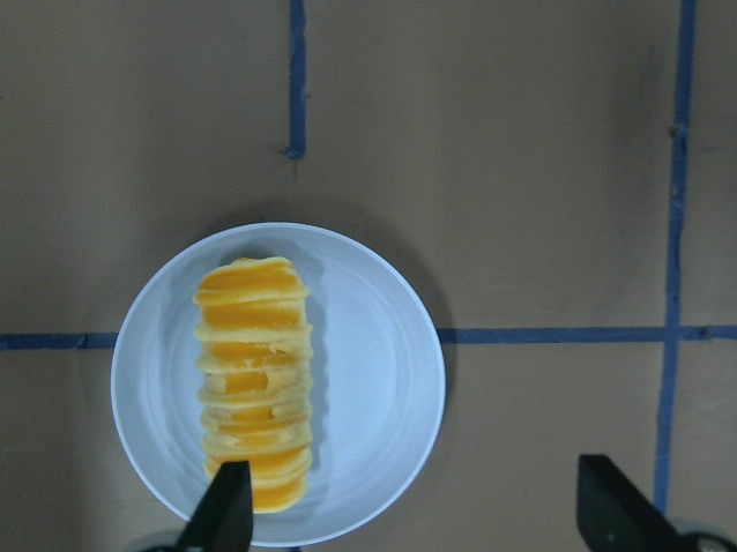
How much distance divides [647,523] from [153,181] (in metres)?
0.318

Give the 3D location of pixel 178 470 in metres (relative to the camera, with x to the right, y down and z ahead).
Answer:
(-0.120, 0.123, 0.340)

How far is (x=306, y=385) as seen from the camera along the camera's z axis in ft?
1.064

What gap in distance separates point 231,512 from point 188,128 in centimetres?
26.7

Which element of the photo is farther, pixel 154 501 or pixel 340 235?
pixel 154 501

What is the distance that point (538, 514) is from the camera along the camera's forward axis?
360mm

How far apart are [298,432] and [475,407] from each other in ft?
0.386

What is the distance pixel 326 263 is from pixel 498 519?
208mm

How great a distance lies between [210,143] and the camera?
0.335 metres

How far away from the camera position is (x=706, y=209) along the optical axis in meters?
0.342

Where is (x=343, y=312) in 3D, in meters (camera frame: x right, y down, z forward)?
(-0.016, 0.023, 0.341)

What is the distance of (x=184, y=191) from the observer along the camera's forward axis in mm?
337

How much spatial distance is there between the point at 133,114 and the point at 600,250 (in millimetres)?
308

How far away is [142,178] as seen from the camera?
1.105 ft

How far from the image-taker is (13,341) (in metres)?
0.346

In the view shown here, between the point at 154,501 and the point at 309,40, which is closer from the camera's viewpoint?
the point at 309,40

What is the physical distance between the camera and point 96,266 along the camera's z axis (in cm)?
34.2

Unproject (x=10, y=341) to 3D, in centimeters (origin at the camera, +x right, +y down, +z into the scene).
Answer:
(-23.1, 4.2, 34.6)

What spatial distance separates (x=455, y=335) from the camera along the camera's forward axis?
0.347 m

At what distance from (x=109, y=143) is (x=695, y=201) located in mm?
376

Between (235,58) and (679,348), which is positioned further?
(679,348)
